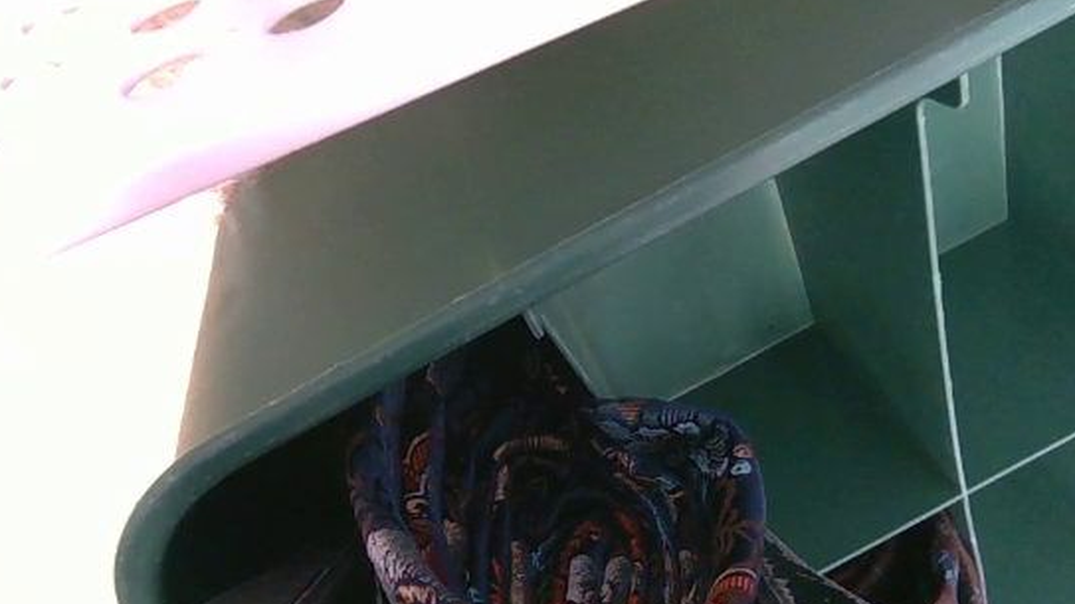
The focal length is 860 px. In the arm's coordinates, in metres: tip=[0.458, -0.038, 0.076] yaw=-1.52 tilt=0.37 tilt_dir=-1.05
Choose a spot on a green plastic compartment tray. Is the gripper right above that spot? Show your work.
Green plastic compartment tray: at (959, 195)
Where the gripper would land: (477, 311)
Error right in the picture ≈ 0.122 m
Error up in the picture ≈ 0.013 m
Picture right, in the arm's axes = (cos(yaw), sin(yaw)) = (cos(-1.52), sin(-1.52)) = (0.051, -0.999)
Picture up, in the arm's axes = (-sin(yaw), cos(yaw)) = (0.999, 0.051)
Move = error right * picture right + error up * picture up = 0.122 * (0.051, -0.999) + 0.013 * (0.999, 0.051) = (0.019, -0.121) m
Goal = tip + move = (0.458, -0.038) + (0.019, -0.121) = (0.477, -0.159) m
Distance to move = sqrt(0.019^2 + (-0.121)^2) = 0.122 m
Lined up (within 0.02 m)? 0.122 >= 0.02, so no
